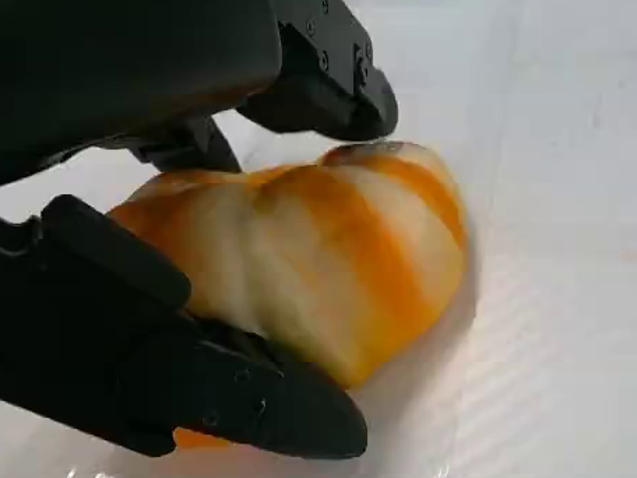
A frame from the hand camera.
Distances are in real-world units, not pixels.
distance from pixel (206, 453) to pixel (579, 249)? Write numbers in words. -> one hundred sixteen millimetres
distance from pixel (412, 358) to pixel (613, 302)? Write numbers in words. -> fifty-two millimetres
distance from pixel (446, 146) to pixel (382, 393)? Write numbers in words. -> one hundred two millimetres
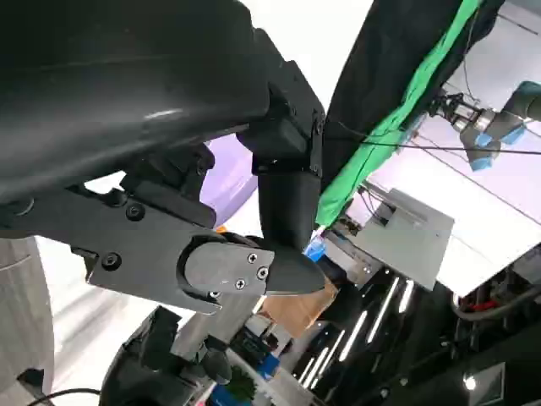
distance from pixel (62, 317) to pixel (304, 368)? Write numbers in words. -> seven thousand two hundred eighty-five millimetres
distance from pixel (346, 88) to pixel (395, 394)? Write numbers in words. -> four thousand eight hundred sixty-seven millimetres
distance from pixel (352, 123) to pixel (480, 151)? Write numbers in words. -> seven hundred fifty-eight millimetres
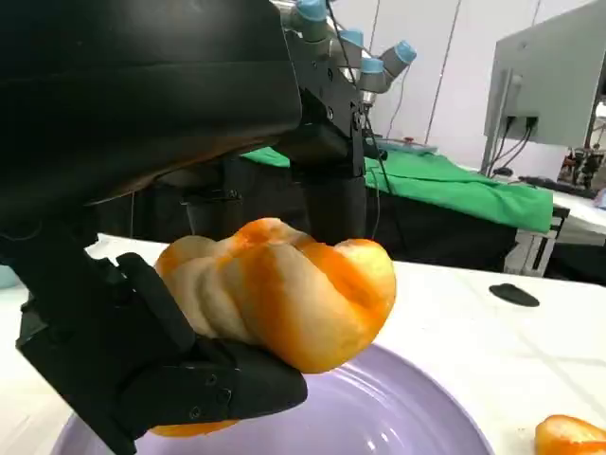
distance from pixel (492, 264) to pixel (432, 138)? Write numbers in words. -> one thousand three hundred ninety-eight millimetres
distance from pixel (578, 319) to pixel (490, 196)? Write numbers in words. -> three hundred twenty-two millimetres
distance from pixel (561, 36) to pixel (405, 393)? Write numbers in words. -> one thousand two hundred nine millimetres
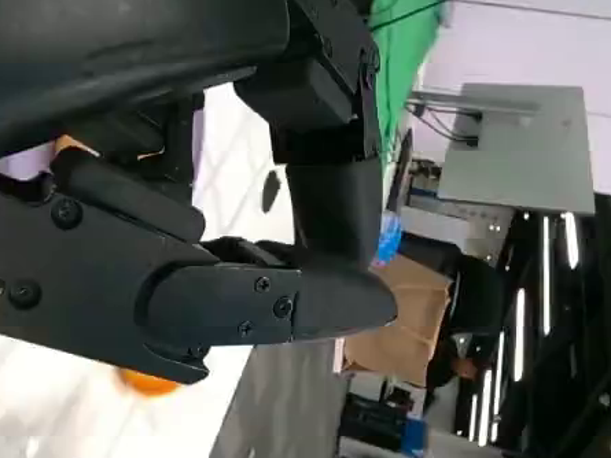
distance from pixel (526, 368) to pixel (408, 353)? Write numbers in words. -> five thousand eight hundred ninety-five millimetres
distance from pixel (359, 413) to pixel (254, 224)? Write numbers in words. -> six thousand seven hundred sixty-six millimetres
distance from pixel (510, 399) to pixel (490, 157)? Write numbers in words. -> six thousand sixty-three millimetres
